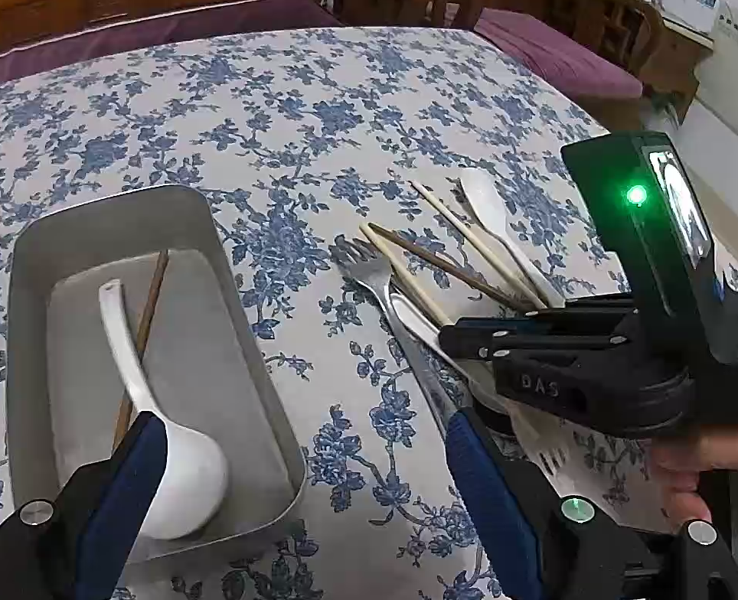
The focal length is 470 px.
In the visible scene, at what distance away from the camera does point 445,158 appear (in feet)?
1.383

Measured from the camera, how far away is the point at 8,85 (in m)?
0.449

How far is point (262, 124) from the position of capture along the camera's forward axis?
0.419 m

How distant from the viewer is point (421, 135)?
445 mm

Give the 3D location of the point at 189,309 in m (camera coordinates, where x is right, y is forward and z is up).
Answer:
(-0.109, 0.272, -0.006)

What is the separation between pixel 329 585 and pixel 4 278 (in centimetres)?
29.4

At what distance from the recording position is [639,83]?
3.413 ft

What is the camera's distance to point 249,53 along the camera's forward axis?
1.760ft

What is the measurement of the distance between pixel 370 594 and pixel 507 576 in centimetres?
14.8

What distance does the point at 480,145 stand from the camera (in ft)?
1.473

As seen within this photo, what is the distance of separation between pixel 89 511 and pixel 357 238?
0.278 metres

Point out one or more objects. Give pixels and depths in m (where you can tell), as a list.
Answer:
- grey metal tray (34, 265): 0.232 m
- blue floral cloth (233, 120): 0.419 m
- white ceramic spoon (171, 449)
- brown chopstick (145, 323): 0.258 m

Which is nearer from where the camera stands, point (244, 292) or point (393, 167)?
point (244, 292)

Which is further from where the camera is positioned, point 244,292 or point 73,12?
point 73,12

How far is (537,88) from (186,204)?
538mm

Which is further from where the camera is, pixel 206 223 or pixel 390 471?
pixel 206 223

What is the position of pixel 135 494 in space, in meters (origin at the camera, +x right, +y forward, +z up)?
(-0.052, 0.091, -0.045)

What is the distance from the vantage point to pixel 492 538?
0.269 feet
